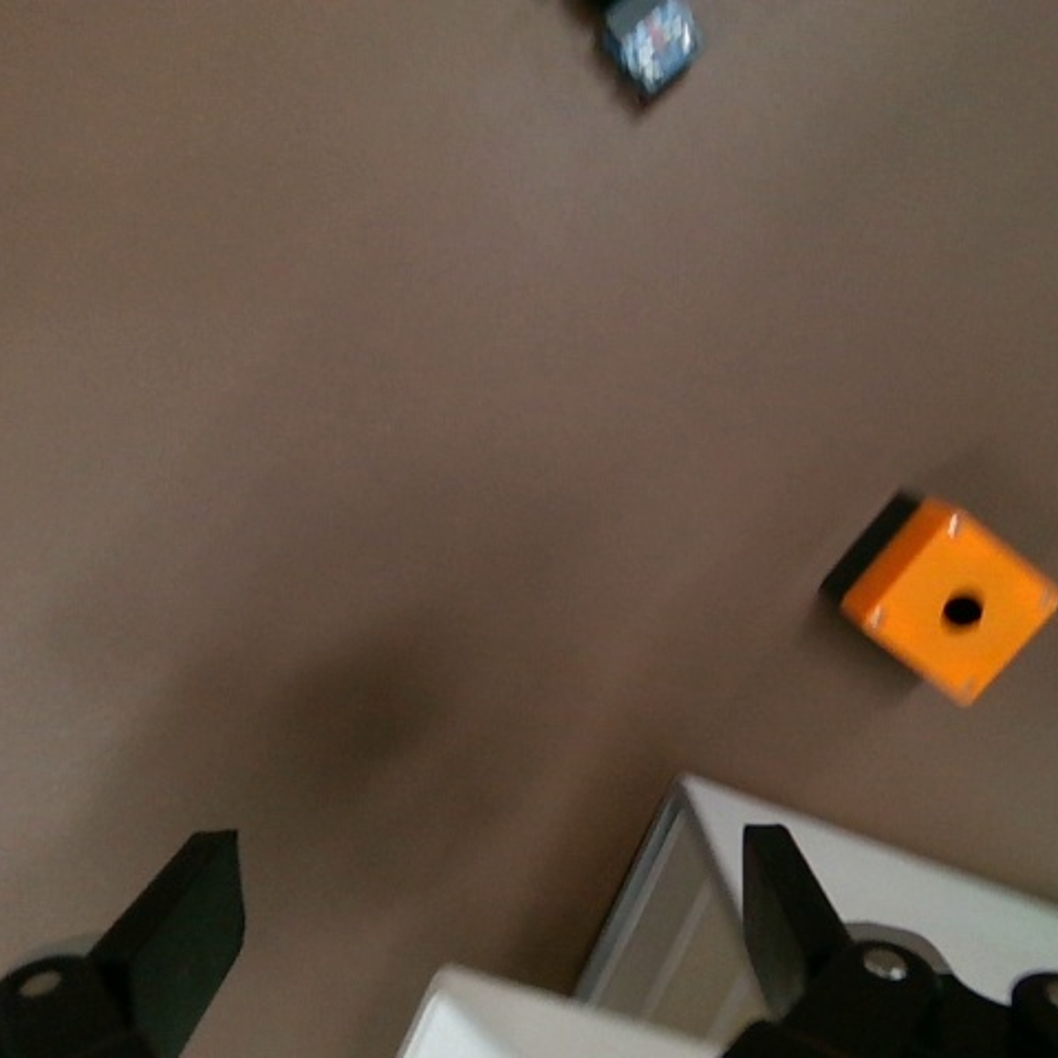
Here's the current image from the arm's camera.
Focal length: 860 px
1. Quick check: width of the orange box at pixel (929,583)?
approx. 0.098m
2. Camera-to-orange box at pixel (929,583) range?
approx. 0.429m
